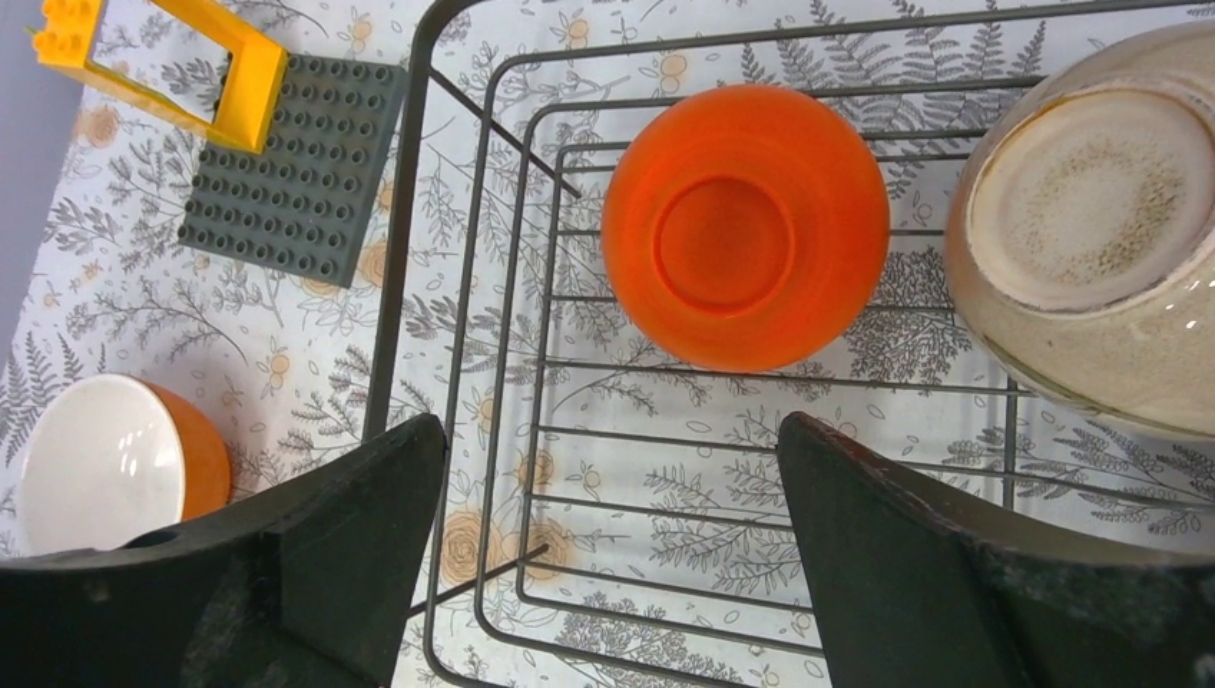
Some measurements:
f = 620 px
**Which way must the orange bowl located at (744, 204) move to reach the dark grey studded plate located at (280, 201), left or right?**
left

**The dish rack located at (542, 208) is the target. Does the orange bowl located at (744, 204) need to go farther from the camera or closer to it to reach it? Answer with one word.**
farther

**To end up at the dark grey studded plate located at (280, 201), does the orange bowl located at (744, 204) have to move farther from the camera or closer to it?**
farther

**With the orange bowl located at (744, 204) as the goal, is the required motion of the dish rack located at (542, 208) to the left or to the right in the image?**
right

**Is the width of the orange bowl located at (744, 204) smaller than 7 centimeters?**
no

